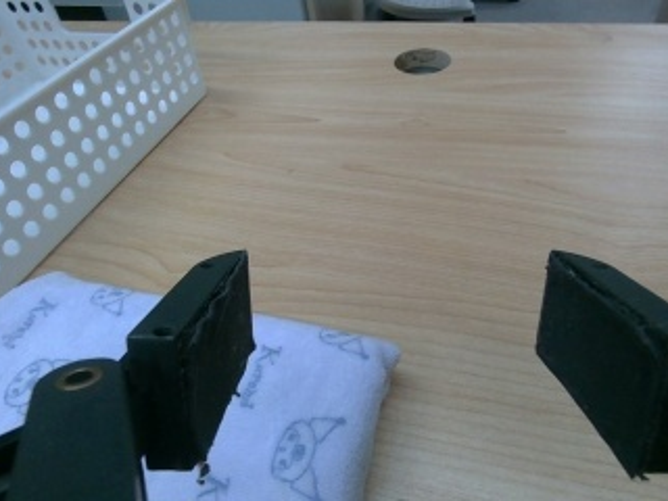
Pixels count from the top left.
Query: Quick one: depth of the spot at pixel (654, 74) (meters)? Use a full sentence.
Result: The z-distance from the camera to the spot at pixel (654, 74) is 0.332 meters.
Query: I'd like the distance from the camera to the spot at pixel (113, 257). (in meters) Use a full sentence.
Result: Measured from the camera, the spot at pixel (113, 257) is 0.273 meters away.
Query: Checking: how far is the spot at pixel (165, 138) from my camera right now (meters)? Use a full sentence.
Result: The depth at the spot at pixel (165, 138) is 0.356 meters.
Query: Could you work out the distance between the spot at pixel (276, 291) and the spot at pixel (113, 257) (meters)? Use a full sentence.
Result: The straight-line distance between the spot at pixel (276, 291) and the spot at pixel (113, 257) is 0.107 meters.
